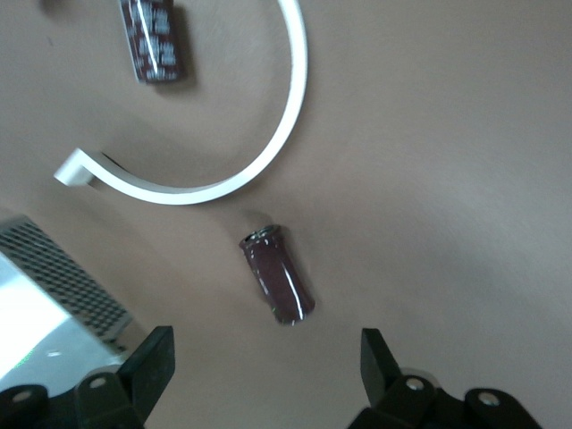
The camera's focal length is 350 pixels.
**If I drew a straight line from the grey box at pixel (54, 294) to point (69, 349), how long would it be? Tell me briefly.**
Around 39 mm, point to point.

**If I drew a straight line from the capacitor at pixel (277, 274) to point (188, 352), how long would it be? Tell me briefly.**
Around 103 mm, point to point.

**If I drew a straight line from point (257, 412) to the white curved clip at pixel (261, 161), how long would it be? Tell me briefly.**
Around 203 mm, point to point.

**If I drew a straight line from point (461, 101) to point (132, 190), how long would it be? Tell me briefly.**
Around 208 mm, point to point.

